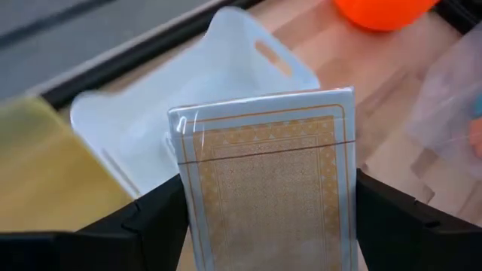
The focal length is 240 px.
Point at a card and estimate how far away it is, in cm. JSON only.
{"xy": [268, 187], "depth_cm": 8.9}
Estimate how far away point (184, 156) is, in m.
0.089
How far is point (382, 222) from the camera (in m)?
0.075
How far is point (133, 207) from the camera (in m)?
0.071
